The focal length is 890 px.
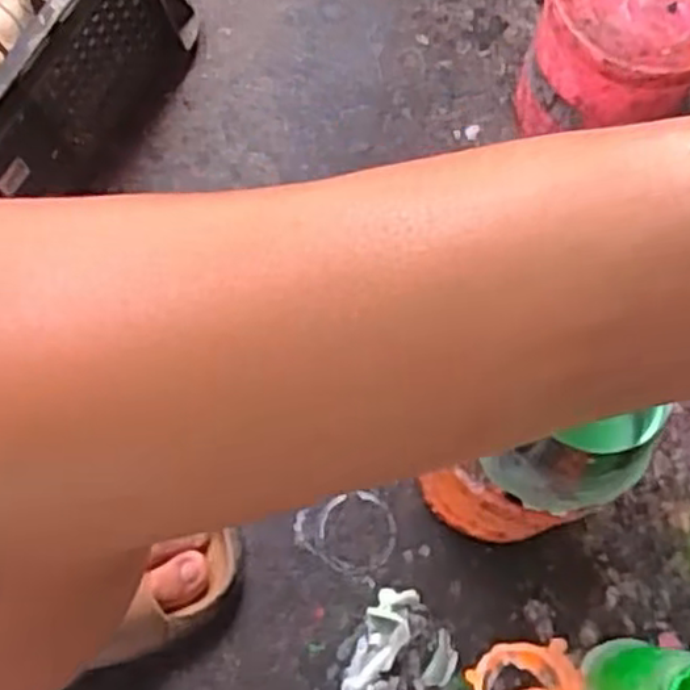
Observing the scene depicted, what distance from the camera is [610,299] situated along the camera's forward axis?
0.155 meters

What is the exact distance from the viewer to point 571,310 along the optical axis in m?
0.158

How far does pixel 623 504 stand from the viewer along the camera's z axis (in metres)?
0.675

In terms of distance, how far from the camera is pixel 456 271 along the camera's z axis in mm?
163

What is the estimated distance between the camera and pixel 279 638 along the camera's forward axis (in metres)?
0.652

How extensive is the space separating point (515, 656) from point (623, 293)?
0.537 m

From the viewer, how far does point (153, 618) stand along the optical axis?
626 mm

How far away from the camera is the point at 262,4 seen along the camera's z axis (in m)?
0.791

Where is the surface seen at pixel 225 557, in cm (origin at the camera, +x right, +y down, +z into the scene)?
(-8.3, 14.5, 64.6)

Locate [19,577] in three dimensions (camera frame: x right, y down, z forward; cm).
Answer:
(-8.9, 6.2, 25.3)

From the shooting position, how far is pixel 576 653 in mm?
641

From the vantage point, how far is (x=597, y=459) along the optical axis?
41.0 cm

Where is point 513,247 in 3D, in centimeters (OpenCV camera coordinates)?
(3.0, -1.8, 16.0)
